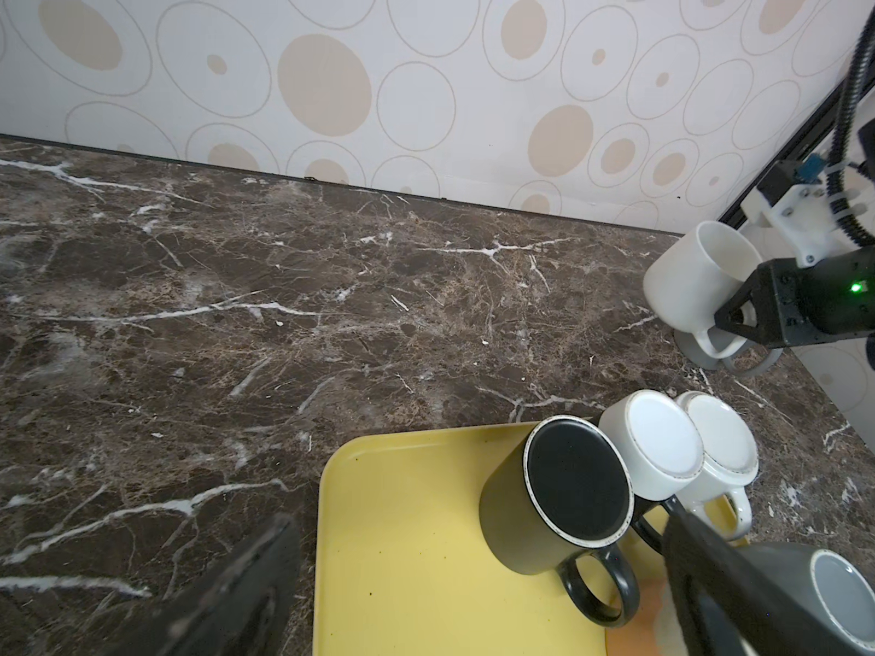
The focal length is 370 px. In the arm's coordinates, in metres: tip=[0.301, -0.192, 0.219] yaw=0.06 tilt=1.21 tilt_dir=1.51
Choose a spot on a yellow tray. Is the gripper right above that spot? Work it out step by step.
Yellow tray: at (416, 591)
Spot straight below the gripper: (385, 627)
Gap right in the picture ≈ 0.019 m
Gap up in the picture ≈ 0.019 m
Picture right, in the arm's axes = (cos(yaw), sin(yaw)) = (cos(0.06), sin(0.06)) = (0.998, 0.060)
Picture up, in the arm's axes = (-sin(yaw), cos(yaw)) = (-0.060, 0.998)
Move = gap right × picture right + gap up × picture up = 0.019 × (0.998, 0.060) + 0.019 × (-0.060, 0.998) = (0.018, 0.020) m
New position = tip + move = (0.301, -0.192) + (0.018, 0.020) = (0.319, -0.172) m
Length of the move = √(0.018² + 0.020²) = 0.027 m
Lined up (within 0.02 m)? 0.027 ≥ 0.02, so no
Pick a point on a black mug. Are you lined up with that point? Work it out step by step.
Black mug: at (559, 493)
Spot straight below the gripper: (385, 627)
Gap right in the picture ≈ 0.088 m
Gap up in the picture ≈ 0.056 m
Picture right, in the arm's axes = (cos(yaw), sin(yaw)) = (cos(0.06), sin(0.06)) = (0.998, 0.060)
Picture up, in the arm's axes = (-sin(yaw), cos(yaw)) = (-0.060, 0.998)
Move = gap right × picture right + gap up × picture up = 0.088 × (0.998, 0.060) + 0.056 × (-0.060, 0.998) = (0.084, 0.061) m
New position = tip + move = (0.301, -0.192) + (0.084, 0.061) = (0.385, -0.131) m
Length of the move = √(0.084² + 0.061²) = 0.104 m
Lined up (within 0.02 m)? 0.104 ≥ 0.02, so no
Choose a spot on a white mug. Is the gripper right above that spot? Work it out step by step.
White mug: at (697, 274)
Spot straight below the gripper: (385, 627)
Gap right in the picture ≈ 0.256 m
Gap up in the picture ≈ 0.261 m
Picture right, in the arm's axes = (cos(yaw), sin(yaw)) = (cos(0.06), sin(0.06)) = (0.998, 0.060)
Picture up, in the arm's axes = (-sin(yaw), cos(yaw)) = (-0.060, 0.998)
Move = gap right × picture right + gap up × picture up = 0.256 × (0.998, 0.060) + 0.261 × (-0.060, 0.998) = (0.240, 0.276) m
New position = tip + move = (0.301, -0.192) + (0.240, 0.276) = (0.541, 0.084) m
Length of the move = √(0.240² + 0.276²) = 0.366 m
Lined up (within 0.02 m)? 0.366 ≥ 0.02, so no
